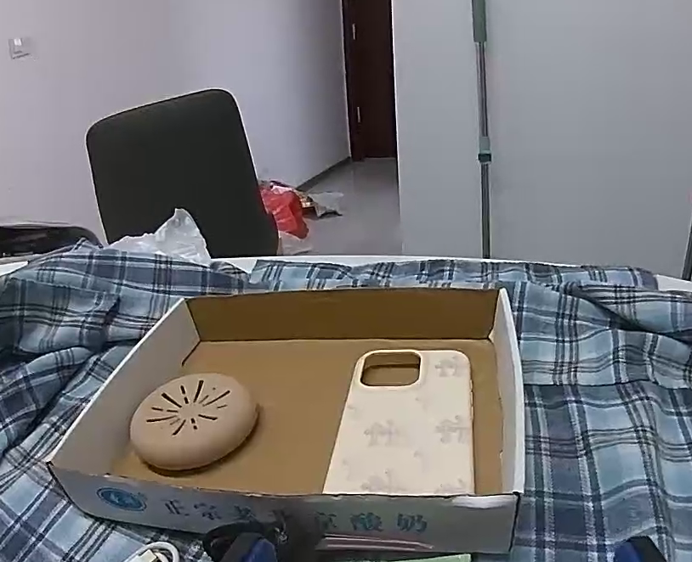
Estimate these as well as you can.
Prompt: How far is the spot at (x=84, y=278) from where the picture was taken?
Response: 0.402 m

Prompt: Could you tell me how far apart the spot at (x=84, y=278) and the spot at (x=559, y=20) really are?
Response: 1.236 m

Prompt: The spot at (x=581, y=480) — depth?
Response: 0.232 m

